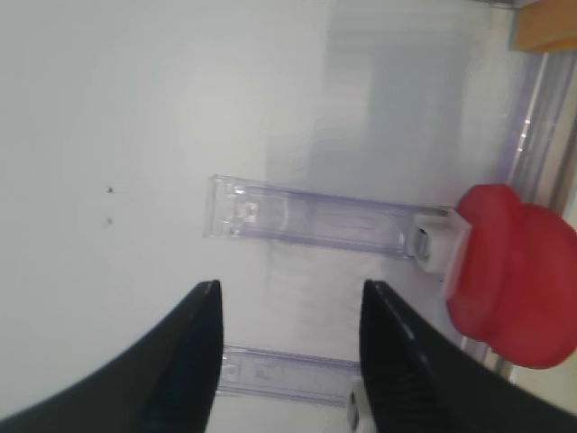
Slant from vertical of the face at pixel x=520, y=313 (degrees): 53
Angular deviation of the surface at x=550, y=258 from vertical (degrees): 42
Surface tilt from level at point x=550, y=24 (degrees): 90
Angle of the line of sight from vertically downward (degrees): 17
